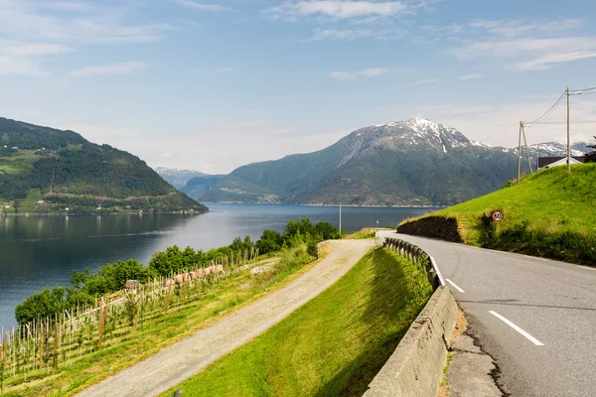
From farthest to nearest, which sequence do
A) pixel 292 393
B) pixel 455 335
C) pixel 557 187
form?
pixel 557 187 > pixel 292 393 > pixel 455 335

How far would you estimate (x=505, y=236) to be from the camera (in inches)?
1452

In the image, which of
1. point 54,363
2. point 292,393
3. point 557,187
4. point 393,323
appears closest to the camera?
point 393,323

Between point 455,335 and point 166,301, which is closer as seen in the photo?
point 455,335

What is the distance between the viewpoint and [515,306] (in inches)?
523

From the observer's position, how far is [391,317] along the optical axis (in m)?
14.7

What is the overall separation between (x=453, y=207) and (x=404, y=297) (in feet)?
157

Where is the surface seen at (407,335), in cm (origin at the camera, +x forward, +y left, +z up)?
(792, -201, -252)

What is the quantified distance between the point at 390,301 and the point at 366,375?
6.73 metres

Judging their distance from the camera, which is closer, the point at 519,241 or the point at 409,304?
the point at 409,304

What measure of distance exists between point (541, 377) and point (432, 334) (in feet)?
6.30

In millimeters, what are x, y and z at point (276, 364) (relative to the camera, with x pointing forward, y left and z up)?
(20031, 989, -7708)

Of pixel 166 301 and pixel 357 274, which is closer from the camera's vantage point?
pixel 357 274

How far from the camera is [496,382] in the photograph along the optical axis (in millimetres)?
7543

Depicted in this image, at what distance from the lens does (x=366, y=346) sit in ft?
46.1

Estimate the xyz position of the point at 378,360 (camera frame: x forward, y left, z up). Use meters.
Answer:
(10.81, -2.02, -4.06)

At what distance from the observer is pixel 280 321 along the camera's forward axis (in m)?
29.5

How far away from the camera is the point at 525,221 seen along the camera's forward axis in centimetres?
3541

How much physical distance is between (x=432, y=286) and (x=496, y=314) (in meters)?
2.32

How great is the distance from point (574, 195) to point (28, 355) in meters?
51.2

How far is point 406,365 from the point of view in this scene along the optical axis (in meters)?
6.44

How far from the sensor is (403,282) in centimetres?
1892

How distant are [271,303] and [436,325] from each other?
27.6 m
